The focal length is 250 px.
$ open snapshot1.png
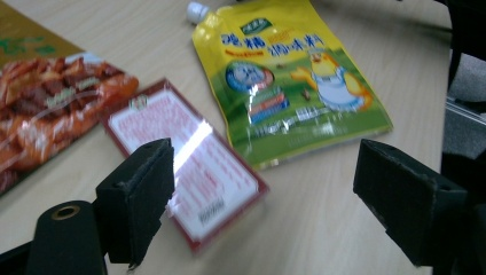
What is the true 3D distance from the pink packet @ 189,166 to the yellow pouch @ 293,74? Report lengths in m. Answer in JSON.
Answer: {"result_m": 0.126}
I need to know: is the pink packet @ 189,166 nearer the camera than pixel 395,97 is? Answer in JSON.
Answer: {"result": true}
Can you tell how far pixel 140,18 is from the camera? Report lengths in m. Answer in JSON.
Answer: {"result_m": 0.274}
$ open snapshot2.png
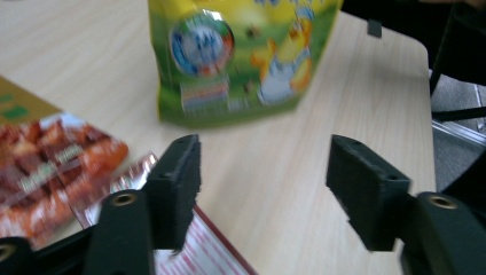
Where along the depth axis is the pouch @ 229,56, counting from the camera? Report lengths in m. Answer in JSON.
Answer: {"result_m": 0.186}
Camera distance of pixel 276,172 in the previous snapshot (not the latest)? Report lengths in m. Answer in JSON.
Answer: {"result_m": 0.188}
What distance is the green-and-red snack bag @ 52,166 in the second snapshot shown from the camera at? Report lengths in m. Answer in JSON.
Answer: {"result_m": 0.175}
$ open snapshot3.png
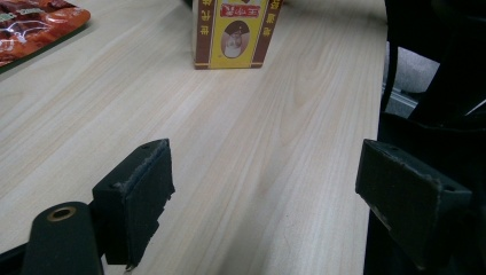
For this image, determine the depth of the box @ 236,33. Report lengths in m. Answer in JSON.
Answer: {"result_m": 0.189}
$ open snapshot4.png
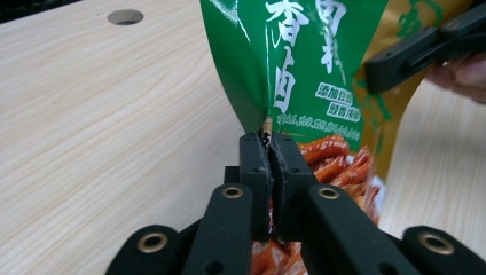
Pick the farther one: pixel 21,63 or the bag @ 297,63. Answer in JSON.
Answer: {"result": "pixel 21,63"}
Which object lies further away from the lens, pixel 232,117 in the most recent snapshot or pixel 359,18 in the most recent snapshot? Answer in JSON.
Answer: {"result": "pixel 232,117 in the most recent snapshot"}
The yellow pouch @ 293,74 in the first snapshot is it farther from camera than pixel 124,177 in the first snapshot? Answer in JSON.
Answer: {"result": true}
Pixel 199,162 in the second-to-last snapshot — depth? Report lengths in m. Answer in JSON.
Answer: {"result_m": 0.158}
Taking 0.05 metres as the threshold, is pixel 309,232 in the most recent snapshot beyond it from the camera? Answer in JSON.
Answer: {"result": true}
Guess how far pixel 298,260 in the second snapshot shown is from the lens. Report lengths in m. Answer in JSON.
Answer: {"result_m": 0.174}
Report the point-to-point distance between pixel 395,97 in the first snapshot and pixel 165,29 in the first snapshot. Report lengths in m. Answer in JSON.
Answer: {"result_m": 0.249}
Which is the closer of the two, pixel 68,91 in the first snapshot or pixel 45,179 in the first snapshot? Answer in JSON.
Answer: {"result": "pixel 45,179 in the first snapshot"}
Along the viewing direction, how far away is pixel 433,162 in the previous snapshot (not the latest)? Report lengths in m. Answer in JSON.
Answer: {"result_m": 0.272}
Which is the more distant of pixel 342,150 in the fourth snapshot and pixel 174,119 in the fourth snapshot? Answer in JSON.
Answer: {"result": "pixel 174,119 in the fourth snapshot"}
